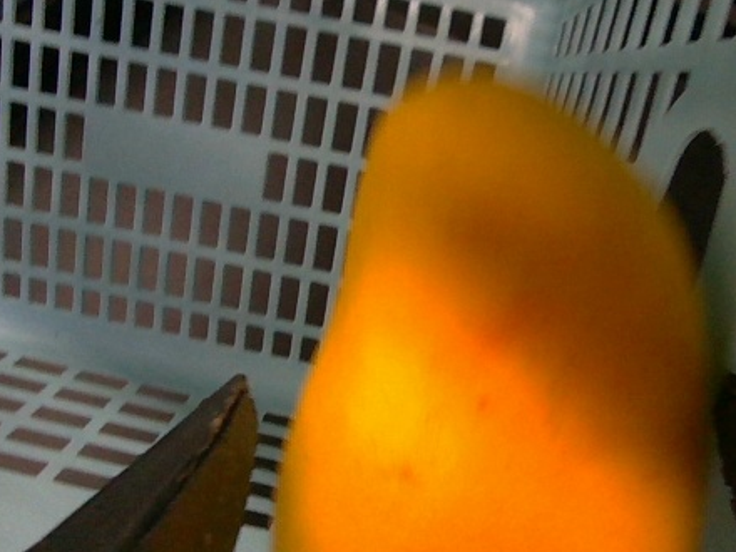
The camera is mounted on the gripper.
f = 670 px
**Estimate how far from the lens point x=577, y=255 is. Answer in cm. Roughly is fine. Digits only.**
9

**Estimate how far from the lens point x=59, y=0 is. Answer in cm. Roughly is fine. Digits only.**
29

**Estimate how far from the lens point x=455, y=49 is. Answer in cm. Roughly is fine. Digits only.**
27

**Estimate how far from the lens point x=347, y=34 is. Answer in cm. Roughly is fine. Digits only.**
28

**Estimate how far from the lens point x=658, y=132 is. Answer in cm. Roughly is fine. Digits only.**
14

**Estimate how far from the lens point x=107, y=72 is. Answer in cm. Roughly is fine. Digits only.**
30

